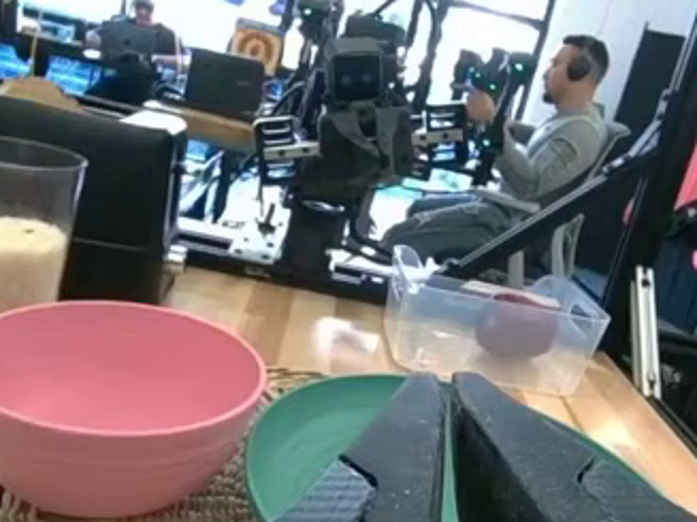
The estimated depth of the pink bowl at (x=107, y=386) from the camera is 40 centimeters.
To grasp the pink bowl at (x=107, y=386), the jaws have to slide left.
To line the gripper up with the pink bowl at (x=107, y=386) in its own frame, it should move 17 centimeters to the left and 14 centimeters down.
